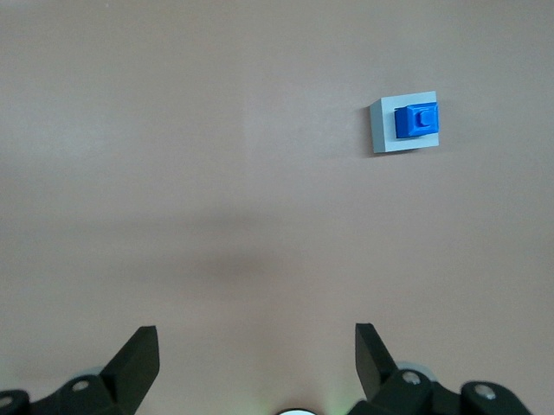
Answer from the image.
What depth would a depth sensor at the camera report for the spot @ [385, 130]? 564 mm.
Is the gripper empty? Yes, it's empty.
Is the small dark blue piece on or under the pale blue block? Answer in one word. On
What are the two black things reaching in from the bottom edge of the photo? Gripper fingers
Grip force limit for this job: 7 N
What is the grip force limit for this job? 7 N
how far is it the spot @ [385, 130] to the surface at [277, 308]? 403 mm.
